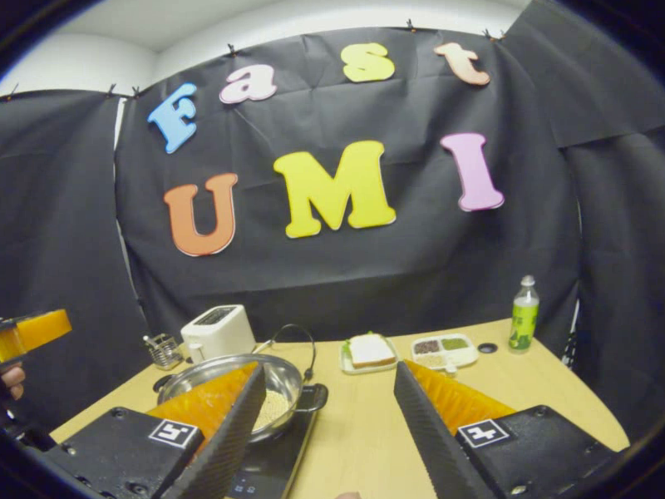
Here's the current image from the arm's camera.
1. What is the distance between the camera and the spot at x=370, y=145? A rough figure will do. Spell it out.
Thirty-three inches.
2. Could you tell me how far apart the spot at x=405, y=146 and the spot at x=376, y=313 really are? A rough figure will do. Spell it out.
Twenty-five inches.
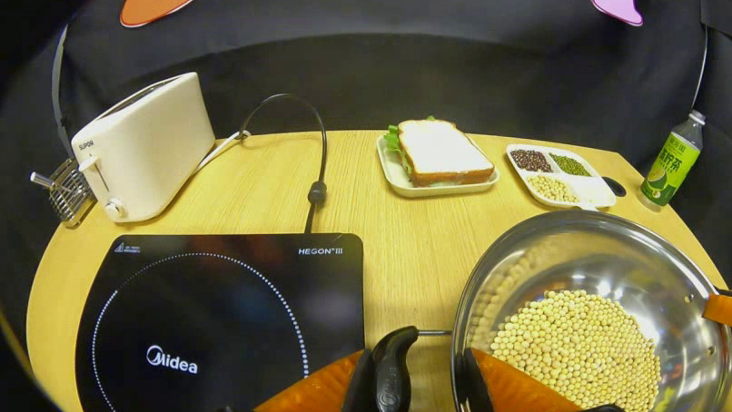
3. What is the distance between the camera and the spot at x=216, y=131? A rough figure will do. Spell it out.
Twenty-one inches.
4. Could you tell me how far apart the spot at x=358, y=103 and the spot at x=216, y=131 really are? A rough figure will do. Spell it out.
Twelve inches.
